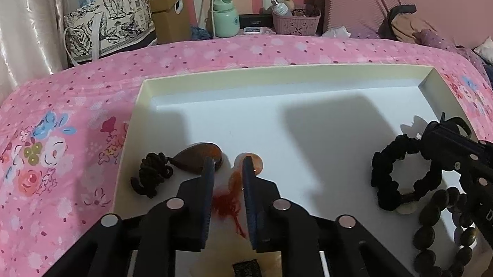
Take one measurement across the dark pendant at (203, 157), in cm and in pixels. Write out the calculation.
Actual span ≈ 3.8 cm
Edges: (173, 165), (222, 153)
Span in the image = √((222 − 173)² + (165 − 153)²) = 50 px
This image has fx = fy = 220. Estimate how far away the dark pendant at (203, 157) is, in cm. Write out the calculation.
Depth = focal length × actual span / span in the image = 220 × 3.8 / 50 = 16.7 cm
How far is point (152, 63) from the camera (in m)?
0.238
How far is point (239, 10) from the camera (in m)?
0.839
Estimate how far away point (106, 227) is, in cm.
6.0
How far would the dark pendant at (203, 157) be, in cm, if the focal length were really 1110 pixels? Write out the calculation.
Depth = focal length × actual span / span in the image = 1110 × 3.8 / 50 = 84.4 cm
